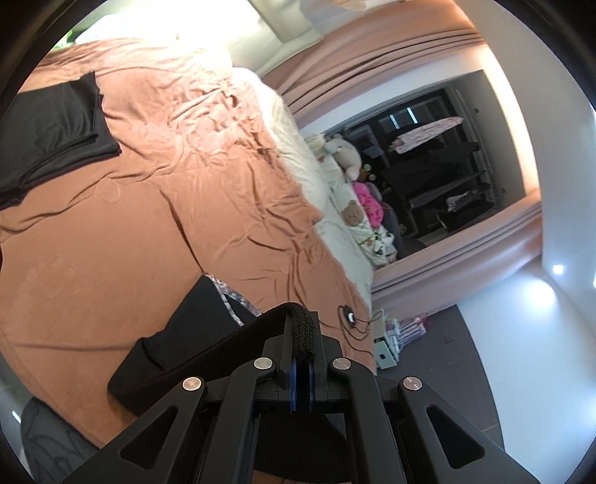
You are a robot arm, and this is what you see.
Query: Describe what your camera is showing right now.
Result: I'm looking at a bedroom through a wide-angle lens, with dark folded clothes on a bed, a window recess holding soft toys beyond it, and my gripper at the bottom edge.
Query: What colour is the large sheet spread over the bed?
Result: The sheet is a peachy orange.
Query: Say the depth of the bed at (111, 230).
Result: 10.5 inches
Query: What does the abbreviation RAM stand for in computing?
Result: Random access memory
